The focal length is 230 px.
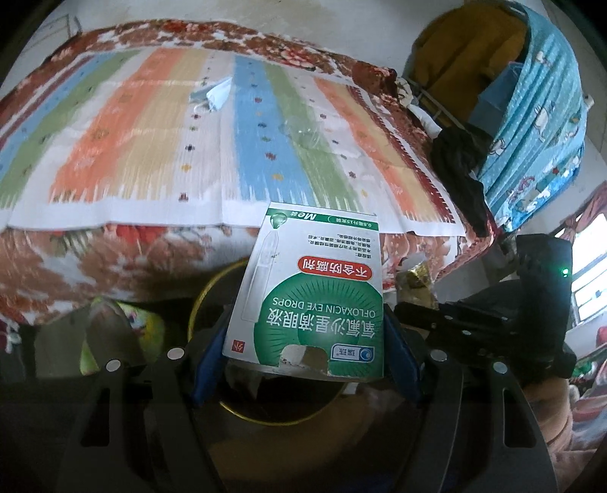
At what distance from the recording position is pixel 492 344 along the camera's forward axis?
107 mm

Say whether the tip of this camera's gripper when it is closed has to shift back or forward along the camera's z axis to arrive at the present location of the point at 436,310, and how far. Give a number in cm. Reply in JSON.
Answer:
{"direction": "forward", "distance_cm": 3.8}

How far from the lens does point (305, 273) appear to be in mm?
113

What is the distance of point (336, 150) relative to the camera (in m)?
0.508

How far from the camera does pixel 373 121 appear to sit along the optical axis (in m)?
0.763

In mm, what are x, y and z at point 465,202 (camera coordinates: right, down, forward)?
(530, -162, 637)

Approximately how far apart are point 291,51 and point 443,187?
3.074ft

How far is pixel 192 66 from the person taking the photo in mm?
476

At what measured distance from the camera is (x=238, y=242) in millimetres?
309

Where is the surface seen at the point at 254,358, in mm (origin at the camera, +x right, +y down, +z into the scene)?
(-22, 44, 87)

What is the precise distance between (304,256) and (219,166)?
0.894 feet

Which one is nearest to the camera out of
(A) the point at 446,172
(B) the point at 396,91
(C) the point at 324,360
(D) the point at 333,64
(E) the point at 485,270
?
(C) the point at 324,360

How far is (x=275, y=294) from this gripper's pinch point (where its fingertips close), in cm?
3.2

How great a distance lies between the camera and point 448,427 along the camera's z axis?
0.041m

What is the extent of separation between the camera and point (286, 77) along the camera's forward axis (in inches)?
26.38

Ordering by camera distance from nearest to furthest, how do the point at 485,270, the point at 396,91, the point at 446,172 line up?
1. the point at 446,172
2. the point at 396,91
3. the point at 485,270

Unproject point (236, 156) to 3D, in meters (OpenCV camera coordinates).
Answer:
(-0.115, -0.154, 0.346)

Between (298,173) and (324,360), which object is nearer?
(324,360)

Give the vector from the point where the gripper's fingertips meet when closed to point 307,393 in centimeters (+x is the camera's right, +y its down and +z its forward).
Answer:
(0.2, 19.5, 19.6)

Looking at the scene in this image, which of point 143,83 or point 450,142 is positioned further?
point 450,142

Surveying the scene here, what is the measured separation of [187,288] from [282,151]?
29.6 centimetres

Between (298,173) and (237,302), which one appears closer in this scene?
(237,302)

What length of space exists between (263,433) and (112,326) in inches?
14.54

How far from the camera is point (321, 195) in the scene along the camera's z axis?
385 mm

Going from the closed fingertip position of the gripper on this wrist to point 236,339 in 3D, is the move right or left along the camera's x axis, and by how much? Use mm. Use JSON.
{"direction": "left", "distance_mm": 29}

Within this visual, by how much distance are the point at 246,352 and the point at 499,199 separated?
1.412m

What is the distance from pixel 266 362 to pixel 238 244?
242mm
